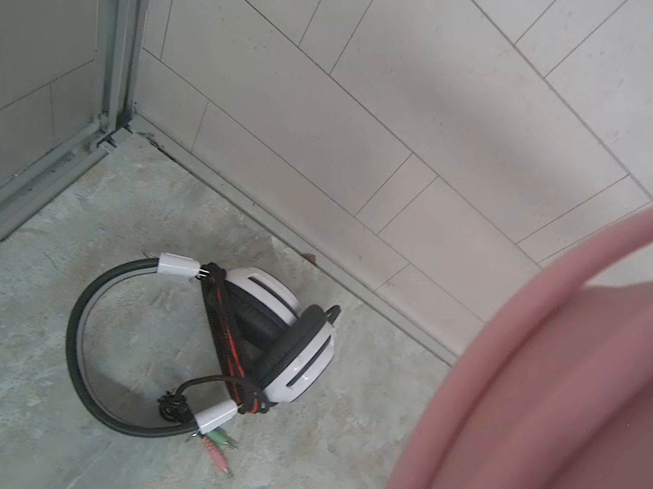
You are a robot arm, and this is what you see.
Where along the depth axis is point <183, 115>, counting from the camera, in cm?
The camera is 52.4 centimeters from point <183, 115>.

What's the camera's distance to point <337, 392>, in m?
I'd estimate 0.475 meters.

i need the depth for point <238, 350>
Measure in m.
Its depth is about 0.369 meters.

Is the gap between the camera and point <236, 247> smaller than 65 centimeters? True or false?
True.

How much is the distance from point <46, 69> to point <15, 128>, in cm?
Estimated: 6.2 centimeters.

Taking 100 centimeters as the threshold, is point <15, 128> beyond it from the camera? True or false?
False.

